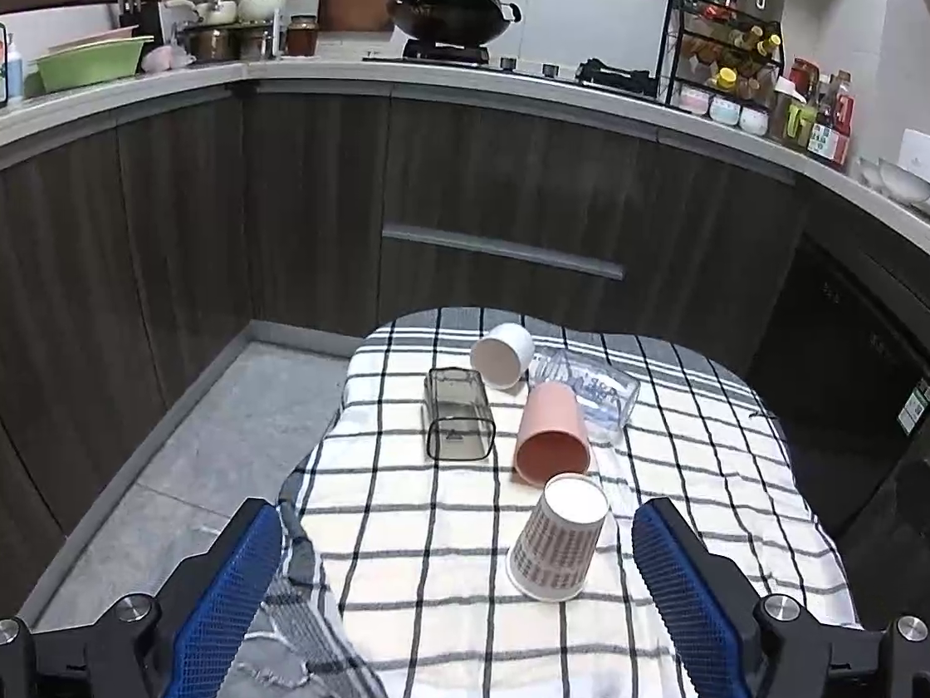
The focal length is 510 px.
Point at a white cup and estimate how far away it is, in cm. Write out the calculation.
Position in the image: (502, 355)
Endpoints: (486, 333), (524, 377)
Apparent span = √((524 - 486)² + (377 - 333)²) = 58 px
Physical span ≈ 7.0 cm
Distance from the camera = focal length × physical span / apparent span = 510 × 7.0 / 58 = 61.6 cm
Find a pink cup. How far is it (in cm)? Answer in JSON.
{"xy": [552, 430], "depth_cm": 46.9}
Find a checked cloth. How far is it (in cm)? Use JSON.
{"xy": [463, 602], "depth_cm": 38.4}
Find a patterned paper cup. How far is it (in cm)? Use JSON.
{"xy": [559, 540], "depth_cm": 36.3}
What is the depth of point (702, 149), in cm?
96.8
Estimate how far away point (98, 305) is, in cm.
76.6
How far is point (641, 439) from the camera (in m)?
0.58
